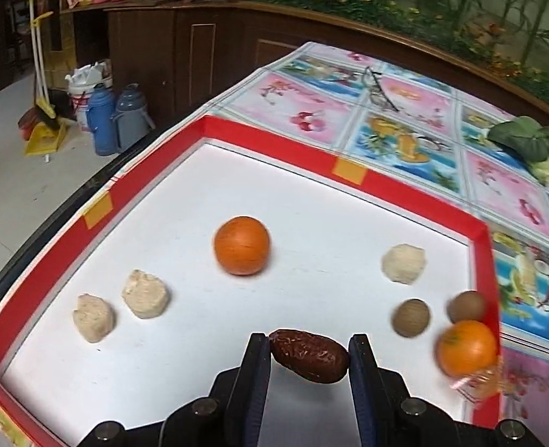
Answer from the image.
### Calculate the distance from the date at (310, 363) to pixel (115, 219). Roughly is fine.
6 inches

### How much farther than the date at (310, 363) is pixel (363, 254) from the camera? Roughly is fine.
4 inches

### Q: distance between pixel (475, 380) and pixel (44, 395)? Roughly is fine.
9 inches

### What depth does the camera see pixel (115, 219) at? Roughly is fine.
8 inches

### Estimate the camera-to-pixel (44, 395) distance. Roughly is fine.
5 inches

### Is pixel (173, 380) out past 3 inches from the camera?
yes

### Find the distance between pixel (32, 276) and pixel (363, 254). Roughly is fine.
8 inches

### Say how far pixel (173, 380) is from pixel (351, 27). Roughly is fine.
47 inches

